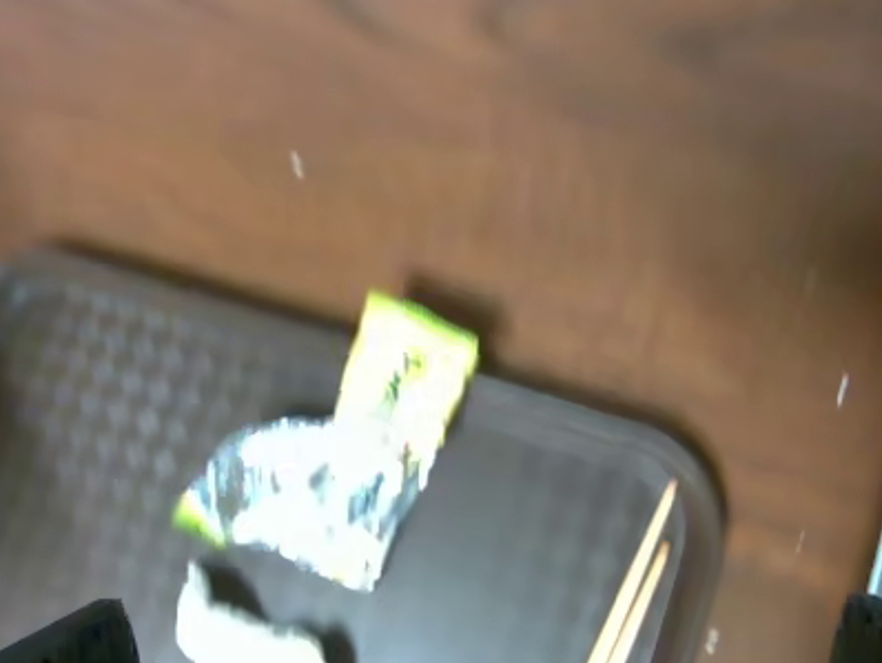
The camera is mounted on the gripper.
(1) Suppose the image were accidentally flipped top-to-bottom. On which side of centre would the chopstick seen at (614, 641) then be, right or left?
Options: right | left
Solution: right
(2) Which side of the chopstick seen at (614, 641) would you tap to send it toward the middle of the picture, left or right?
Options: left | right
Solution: right
